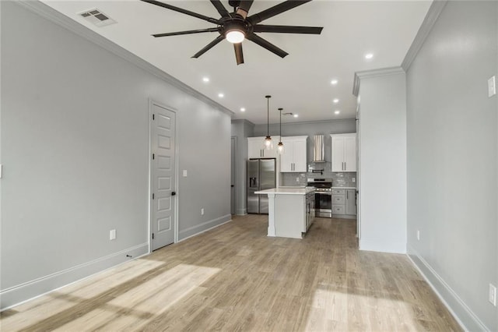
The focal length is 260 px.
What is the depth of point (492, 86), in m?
1.702
